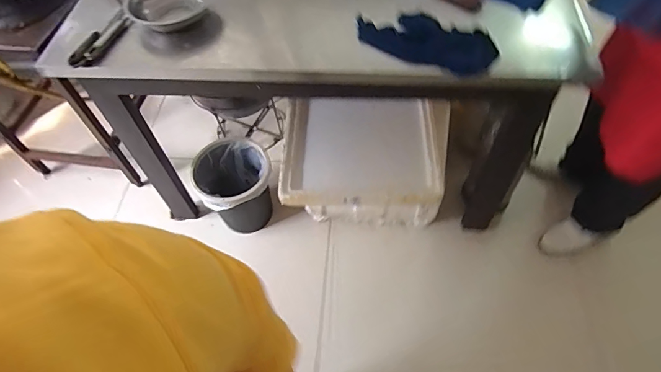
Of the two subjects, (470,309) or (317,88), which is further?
(470,309)

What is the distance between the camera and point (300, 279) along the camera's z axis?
1.397 meters

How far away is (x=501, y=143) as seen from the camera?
41.71 inches

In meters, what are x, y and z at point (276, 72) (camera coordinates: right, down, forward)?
(-0.113, -0.239, 0.902)

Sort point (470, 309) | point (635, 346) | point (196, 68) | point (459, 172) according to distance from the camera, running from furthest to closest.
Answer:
point (459, 172)
point (470, 309)
point (635, 346)
point (196, 68)

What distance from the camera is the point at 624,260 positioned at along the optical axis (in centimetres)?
118.1

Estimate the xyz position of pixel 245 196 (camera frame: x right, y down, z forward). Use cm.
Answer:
(-25.2, 3.2, 126.1)

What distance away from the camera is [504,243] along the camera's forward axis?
137.1cm

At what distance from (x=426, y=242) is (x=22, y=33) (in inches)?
52.01

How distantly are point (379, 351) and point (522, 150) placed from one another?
2.257 feet

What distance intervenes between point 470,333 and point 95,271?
120.4 cm

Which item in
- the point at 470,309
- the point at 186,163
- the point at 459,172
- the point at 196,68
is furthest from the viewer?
the point at 186,163

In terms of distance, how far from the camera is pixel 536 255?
132.6cm

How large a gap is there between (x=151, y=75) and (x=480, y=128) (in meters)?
1.002

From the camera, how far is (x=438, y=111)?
4.162ft

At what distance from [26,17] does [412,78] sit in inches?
43.41

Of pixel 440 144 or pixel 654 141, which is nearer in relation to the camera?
pixel 654 141

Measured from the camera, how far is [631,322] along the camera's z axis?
3.507 feet

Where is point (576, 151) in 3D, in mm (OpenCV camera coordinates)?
(819, -114, 1419)

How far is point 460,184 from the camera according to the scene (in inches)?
57.54

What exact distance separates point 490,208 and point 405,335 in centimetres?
46.1

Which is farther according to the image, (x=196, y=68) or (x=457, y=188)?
(x=457, y=188)

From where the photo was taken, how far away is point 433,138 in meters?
1.138
